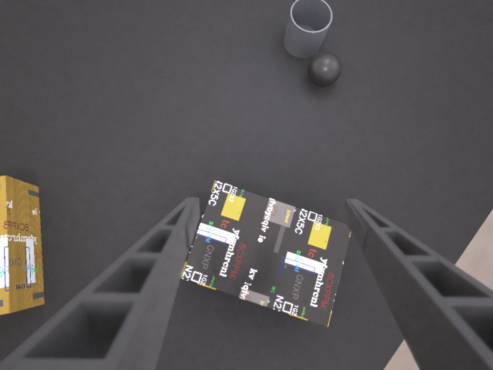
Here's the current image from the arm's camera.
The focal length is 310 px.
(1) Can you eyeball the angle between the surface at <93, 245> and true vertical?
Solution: 90 degrees
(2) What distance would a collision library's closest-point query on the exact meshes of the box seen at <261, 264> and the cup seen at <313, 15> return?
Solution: 19.7 cm
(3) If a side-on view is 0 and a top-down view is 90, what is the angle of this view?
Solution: 77 degrees
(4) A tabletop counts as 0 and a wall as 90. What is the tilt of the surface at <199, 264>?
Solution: 0 degrees
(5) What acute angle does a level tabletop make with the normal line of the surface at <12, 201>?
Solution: 0 degrees
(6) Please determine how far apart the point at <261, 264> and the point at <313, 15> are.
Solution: 30.8 cm
